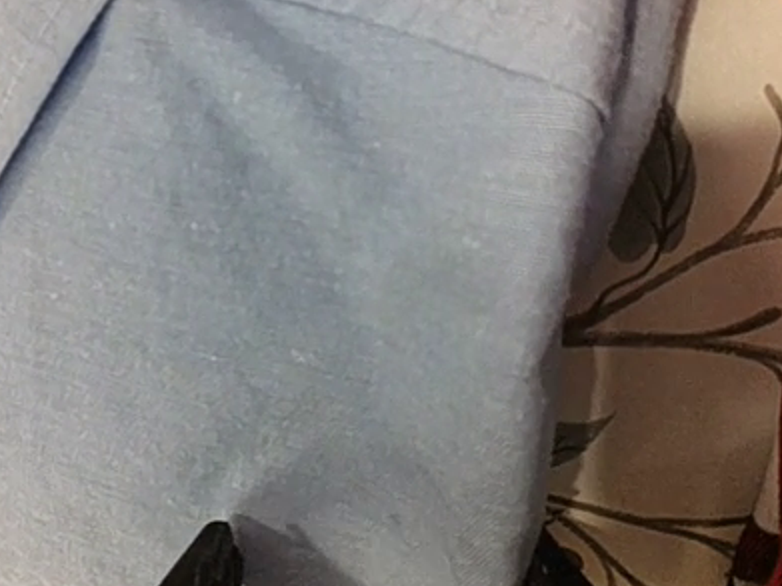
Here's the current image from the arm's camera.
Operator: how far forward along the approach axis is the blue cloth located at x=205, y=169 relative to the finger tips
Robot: The gripper's remaining advance to be level with the blue cloth located at x=205, y=169 is 2.0 centimetres.
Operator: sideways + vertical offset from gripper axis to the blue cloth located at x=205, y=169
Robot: Aligning the claw with the blue cloth located at x=205, y=169 in the gripper's own frame takes 2.2 centimetres to the left and 5.3 centimetres up.
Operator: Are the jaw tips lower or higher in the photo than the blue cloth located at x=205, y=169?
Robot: In the photo, the jaw tips appear lower than the blue cloth located at x=205, y=169.
